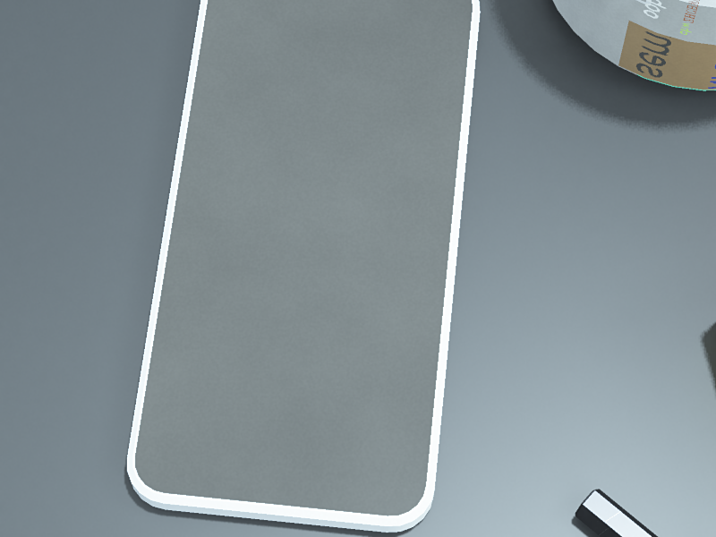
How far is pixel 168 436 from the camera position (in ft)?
1.57

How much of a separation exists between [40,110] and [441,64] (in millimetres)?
105

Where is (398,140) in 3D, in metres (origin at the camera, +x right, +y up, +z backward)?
(0.010, 0.033, -0.511)

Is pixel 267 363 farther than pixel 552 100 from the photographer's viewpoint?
No

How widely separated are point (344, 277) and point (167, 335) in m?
0.05

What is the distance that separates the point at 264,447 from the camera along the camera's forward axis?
0.48 meters

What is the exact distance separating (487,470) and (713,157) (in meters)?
0.10

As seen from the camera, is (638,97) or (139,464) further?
(638,97)

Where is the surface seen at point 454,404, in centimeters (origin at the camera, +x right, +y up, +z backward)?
(2.3, -3.3, -49.1)

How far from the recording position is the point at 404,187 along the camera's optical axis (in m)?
0.51

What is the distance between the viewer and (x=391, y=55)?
0.52 m

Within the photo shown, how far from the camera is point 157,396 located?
1.585ft

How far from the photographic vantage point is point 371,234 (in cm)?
50.0

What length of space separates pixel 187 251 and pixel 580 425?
0.11 m

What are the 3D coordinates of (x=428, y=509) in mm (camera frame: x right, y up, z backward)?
(17, -57, -477)

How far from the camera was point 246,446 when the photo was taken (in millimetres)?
478

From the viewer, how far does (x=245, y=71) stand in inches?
20.45

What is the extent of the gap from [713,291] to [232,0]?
146mm

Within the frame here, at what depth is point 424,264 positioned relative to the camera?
19.57 inches

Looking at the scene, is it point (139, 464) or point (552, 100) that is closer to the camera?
point (139, 464)

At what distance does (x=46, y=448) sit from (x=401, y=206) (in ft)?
0.35
